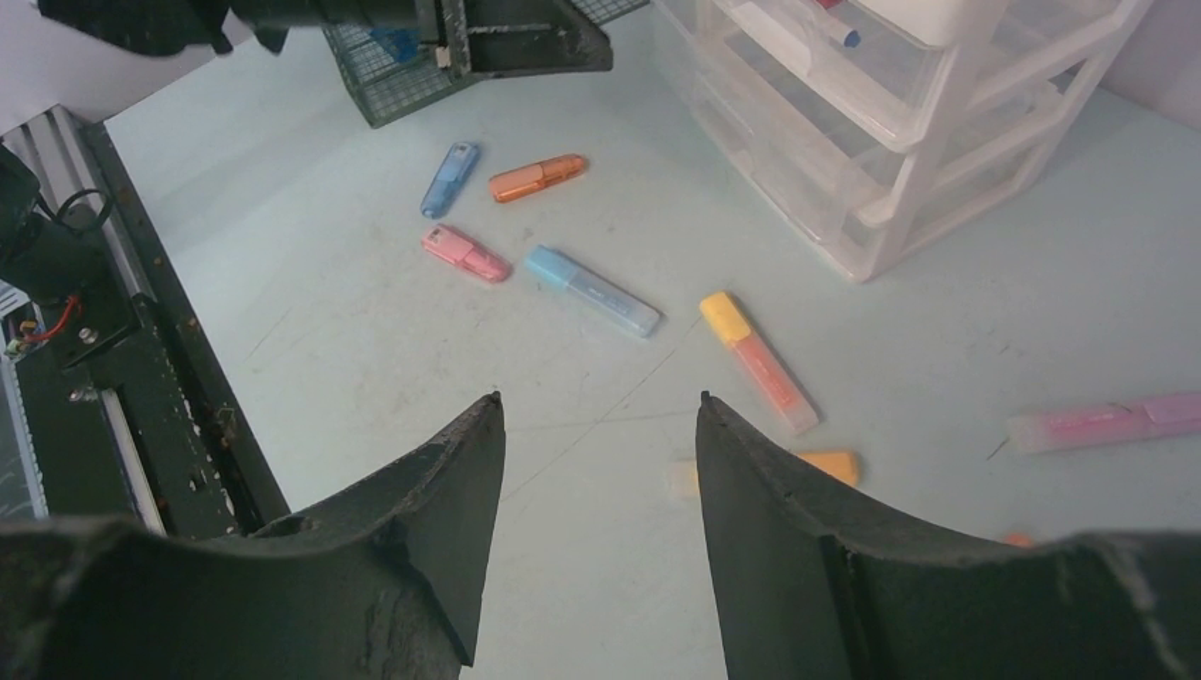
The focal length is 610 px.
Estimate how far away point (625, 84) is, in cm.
58.8
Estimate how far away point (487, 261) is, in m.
0.50
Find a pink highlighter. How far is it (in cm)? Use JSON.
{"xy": [444, 241], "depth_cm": 51.2}
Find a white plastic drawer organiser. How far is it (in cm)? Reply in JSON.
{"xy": [885, 106], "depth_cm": 33.6}
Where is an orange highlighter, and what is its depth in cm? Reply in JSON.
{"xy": [740, 339], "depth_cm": 42.3}
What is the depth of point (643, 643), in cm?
35.7
